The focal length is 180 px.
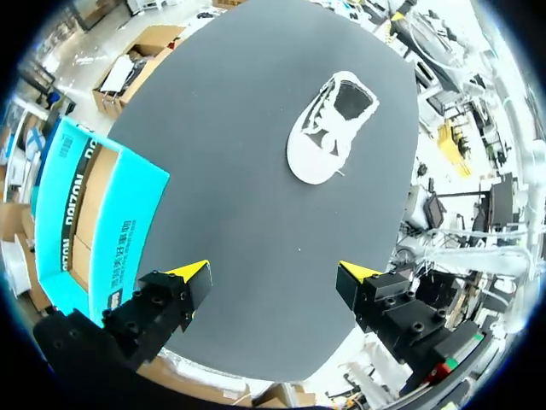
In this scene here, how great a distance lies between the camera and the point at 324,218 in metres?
0.314

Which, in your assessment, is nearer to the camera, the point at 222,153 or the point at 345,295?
the point at 345,295

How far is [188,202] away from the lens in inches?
10.88

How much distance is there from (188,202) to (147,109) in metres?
0.224

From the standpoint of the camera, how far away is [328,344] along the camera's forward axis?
0.304m

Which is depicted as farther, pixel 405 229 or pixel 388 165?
pixel 405 229

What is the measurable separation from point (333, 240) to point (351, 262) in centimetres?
6.6

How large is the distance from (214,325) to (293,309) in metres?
0.157

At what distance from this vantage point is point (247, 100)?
0.990 feet

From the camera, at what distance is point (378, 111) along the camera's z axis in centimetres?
35.4

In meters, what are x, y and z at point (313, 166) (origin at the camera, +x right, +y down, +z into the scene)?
(0.061, -0.053, 0.277)

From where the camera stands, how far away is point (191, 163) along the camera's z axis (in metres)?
0.280

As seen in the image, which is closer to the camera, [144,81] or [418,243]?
[144,81]

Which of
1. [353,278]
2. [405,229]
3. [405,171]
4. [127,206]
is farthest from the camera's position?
[405,229]

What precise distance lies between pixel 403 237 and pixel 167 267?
1.376m

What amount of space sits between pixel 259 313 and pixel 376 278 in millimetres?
281

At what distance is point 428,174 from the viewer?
4.462ft

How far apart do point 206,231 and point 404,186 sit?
445 mm

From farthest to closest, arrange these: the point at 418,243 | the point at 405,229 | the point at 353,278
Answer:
the point at 405,229
the point at 418,243
the point at 353,278

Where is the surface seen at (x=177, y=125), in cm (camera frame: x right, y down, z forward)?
(-17.9, -13.7, 27.8)

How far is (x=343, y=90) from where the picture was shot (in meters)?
0.229

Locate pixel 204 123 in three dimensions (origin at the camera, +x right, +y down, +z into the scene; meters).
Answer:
(-0.127, -0.138, 0.287)

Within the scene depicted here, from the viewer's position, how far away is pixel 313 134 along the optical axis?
0.842 feet
